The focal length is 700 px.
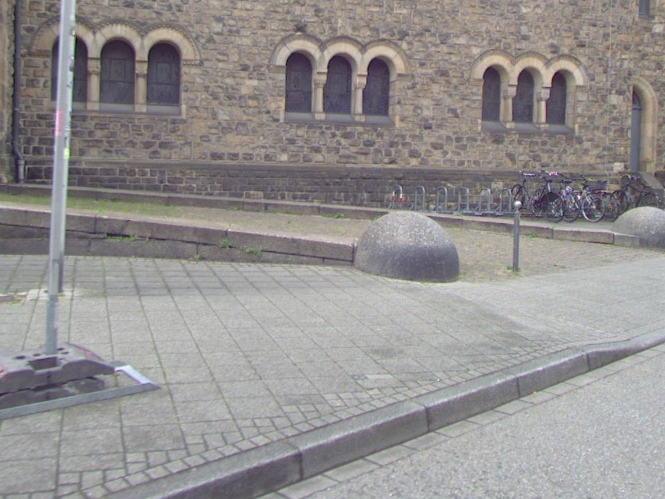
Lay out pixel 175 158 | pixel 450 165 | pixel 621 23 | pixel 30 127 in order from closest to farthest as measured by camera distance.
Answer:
1. pixel 30 127
2. pixel 175 158
3. pixel 450 165
4. pixel 621 23

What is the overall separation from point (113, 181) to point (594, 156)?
12673 millimetres

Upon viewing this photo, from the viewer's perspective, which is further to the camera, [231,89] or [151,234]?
[231,89]

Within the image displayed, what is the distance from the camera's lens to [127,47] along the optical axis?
50.1 feet

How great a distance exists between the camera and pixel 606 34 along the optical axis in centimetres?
1899

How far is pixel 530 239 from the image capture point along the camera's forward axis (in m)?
13.0

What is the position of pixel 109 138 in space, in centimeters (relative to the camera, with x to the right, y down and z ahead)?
(-493, -234, 1501)

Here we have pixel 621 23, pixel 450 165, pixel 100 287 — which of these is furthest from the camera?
pixel 621 23

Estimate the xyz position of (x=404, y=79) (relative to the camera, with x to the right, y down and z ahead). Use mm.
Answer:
(1795, -4055, 17179)

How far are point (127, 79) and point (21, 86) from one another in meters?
2.28

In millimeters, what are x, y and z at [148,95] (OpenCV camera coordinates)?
(-4211, -3381, 15549)

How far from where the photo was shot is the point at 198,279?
738cm

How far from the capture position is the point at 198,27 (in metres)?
15.4

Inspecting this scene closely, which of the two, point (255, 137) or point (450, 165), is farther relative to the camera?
point (450, 165)

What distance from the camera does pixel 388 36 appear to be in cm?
1688

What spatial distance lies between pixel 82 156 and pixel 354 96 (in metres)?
6.63

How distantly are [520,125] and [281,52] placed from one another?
6751 mm

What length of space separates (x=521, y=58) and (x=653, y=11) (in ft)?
18.7

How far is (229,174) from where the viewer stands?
1588 centimetres

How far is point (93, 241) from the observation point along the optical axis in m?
8.39

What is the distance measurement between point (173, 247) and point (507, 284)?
403 centimetres

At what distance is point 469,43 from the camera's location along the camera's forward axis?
57.9 ft
